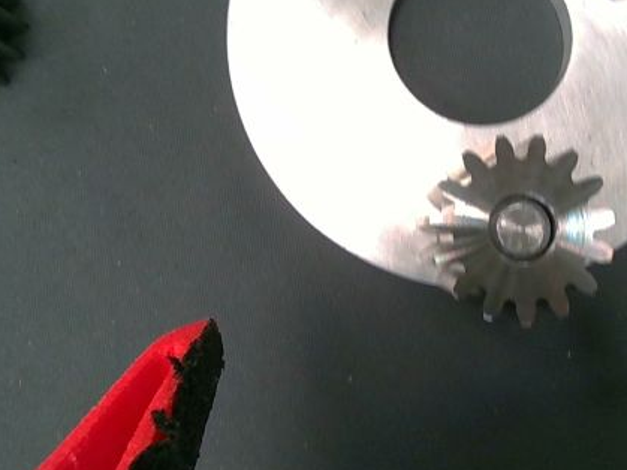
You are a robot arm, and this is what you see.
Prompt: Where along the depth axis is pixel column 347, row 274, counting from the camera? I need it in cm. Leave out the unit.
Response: 15.7

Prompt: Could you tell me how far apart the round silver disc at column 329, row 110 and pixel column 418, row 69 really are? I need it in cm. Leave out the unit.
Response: 2.7

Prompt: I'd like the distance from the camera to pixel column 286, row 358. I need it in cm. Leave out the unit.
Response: 15.9

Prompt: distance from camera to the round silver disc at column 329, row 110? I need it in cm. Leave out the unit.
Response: 15.3

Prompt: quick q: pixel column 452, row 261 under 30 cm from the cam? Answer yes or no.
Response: yes

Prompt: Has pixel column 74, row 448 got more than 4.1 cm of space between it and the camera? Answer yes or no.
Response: yes

